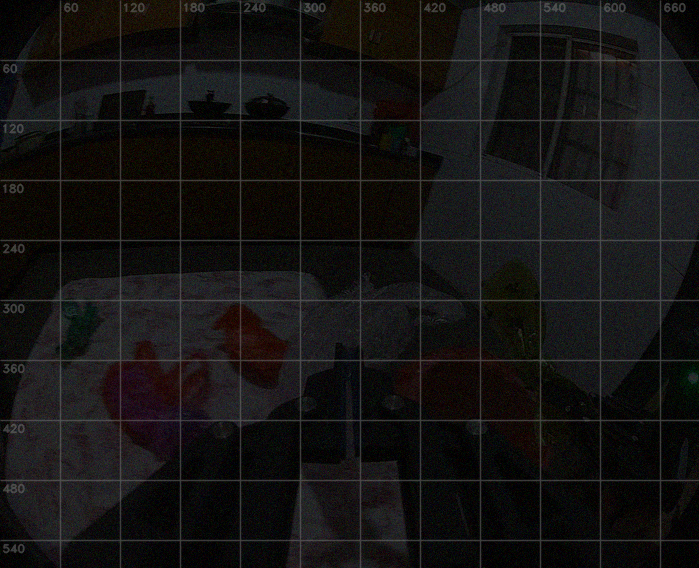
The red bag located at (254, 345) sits 0.298 metres from the camera.
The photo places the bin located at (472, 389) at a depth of 0.463 metres.
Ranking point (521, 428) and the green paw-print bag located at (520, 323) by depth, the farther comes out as point (521, 428).
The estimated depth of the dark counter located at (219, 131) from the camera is 1.223 metres.
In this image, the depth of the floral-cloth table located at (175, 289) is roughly 0.411 metres.
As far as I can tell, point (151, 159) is 1.117 metres from the camera.
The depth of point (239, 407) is 0.272 metres.
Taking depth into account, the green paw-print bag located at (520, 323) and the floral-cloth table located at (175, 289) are 0.514 metres apart.
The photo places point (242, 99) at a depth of 1.551 metres.
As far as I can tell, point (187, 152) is 1.206 metres from the camera.
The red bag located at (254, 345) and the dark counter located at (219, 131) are 1.466 metres apart.
